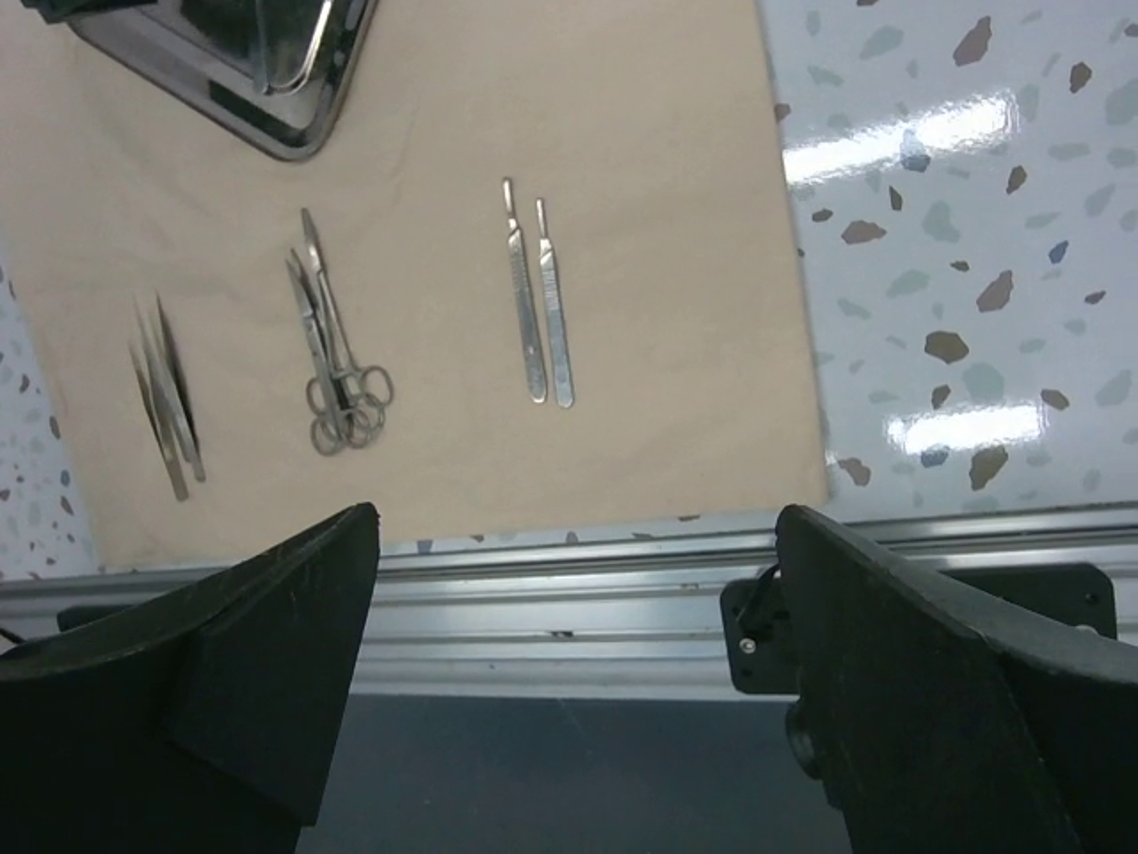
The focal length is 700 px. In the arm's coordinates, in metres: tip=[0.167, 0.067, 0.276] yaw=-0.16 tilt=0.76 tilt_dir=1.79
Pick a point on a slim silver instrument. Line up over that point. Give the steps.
Slim silver instrument: at (555, 315)
Where the gripper would land: (738, 388)
Offset right in the image ≈ -0.111 m
Offset up in the image ≈ 0.041 m
Image right, in the arm's axes = (cos(yaw), sin(yaw)) = (cos(-0.16), sin(-0.16)) = (0.987, -0.159)
Image up, in the arm's axes = (-sin(yaw), cos(yaw)) = (0.159, 0.987)
Move = offset right · image right + offset up · image up = -0.111 · (0.987, -0.159) + 0.041 · (0.159, 0.987) = (-0.103, 0.058) m
Target = tip + move = (0.167, 0.067) + (-0.103, 0.058) = (0.064, 0.125) m
Length of the move = √((-0.103)² + 0.058²) = 0.118 m
Lined up before the move (within 0.02 m)? 0.118 ≥ 0.02, so no
